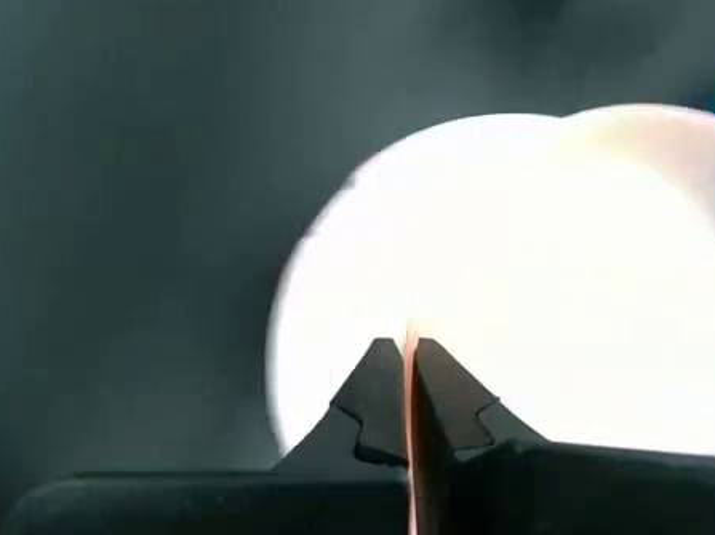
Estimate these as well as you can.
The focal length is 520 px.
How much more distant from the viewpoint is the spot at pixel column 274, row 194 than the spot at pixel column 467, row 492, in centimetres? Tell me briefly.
Looks like 23.2 centimetres.
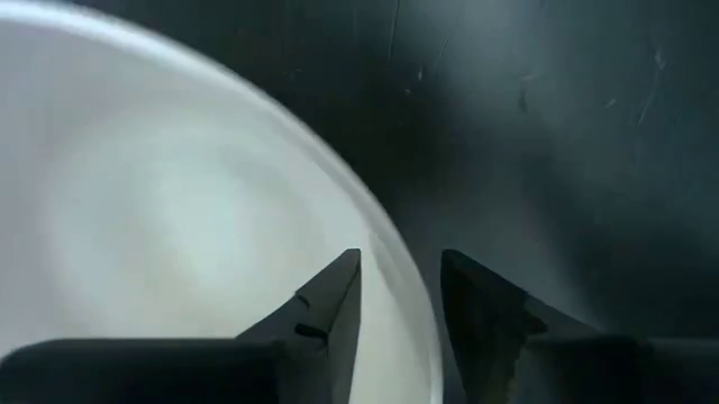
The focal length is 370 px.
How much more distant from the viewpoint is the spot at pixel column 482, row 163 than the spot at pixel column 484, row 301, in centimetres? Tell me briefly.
Looks like 7.0 centimetres.
